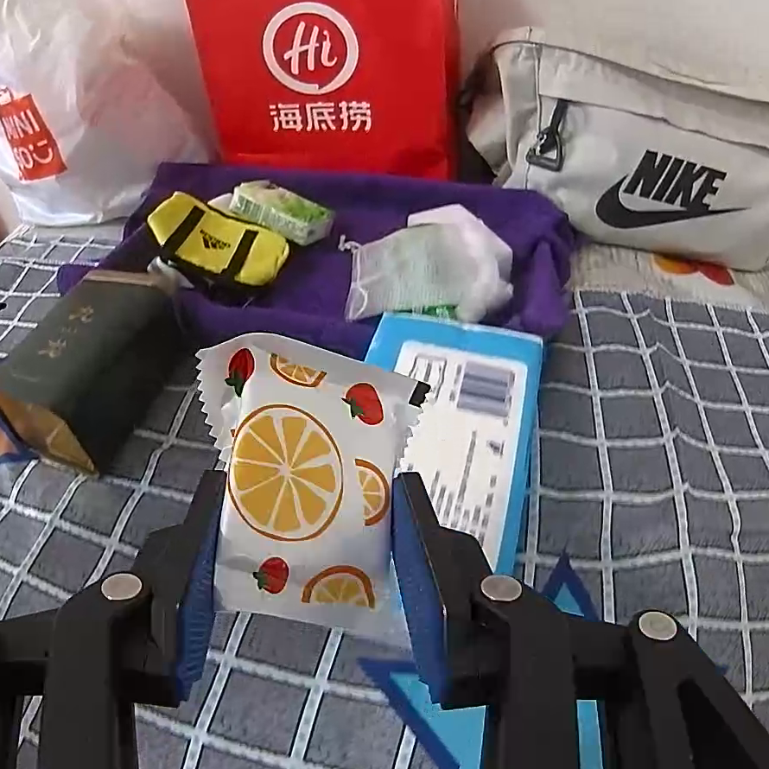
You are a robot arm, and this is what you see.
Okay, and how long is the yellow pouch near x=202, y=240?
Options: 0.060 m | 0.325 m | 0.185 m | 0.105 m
0.105 m
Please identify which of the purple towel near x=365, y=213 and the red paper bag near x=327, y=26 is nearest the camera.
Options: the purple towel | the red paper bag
the red paper bag
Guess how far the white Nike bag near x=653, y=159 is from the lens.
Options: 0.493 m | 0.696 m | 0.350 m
0.350 m
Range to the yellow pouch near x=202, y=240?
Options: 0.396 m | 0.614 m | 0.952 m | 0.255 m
0.396 m
